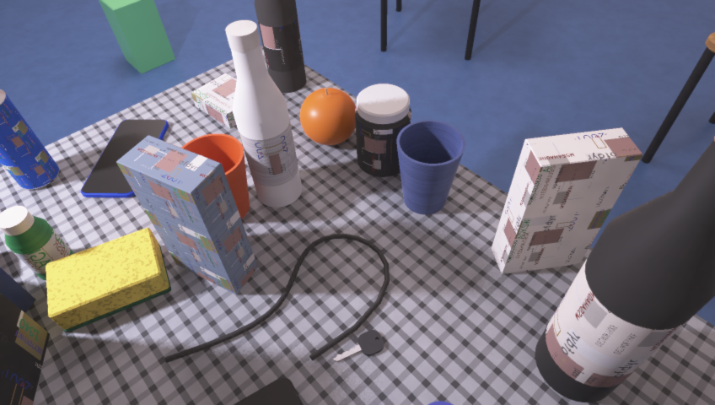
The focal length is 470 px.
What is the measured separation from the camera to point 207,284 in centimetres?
53.2

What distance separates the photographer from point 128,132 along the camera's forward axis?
701 mm

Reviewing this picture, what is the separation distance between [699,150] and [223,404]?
1.83 m

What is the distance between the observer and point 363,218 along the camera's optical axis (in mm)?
587

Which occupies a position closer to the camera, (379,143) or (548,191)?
(548,191)

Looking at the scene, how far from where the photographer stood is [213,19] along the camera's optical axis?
7.836ft

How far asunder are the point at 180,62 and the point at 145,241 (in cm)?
184.2

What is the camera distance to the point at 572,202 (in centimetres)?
44.2

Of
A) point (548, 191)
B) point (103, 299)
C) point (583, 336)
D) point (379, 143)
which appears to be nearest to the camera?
point (583, 336)

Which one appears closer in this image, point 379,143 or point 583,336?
point 583,336

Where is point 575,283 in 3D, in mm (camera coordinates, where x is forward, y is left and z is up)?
(373, -174, -64)

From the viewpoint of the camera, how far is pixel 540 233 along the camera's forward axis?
0.47m

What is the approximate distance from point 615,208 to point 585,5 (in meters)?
1.37

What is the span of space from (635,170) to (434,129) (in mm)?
1340

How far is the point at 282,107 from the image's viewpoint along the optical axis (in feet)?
1.68

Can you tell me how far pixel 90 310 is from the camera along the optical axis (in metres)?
0.49

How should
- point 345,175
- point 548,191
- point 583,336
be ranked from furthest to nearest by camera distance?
point 345,175, point 548,191, point 583,336

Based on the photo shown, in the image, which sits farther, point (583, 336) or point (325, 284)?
point (325, 284)

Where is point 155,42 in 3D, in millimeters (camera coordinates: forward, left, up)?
(2046, 883, 699)

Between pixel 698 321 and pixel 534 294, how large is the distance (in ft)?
0.53

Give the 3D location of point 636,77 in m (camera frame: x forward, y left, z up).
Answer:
(1.943, -1.158, 0.520)

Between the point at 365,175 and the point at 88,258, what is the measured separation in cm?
34.5

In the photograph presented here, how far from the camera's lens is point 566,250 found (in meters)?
0.51
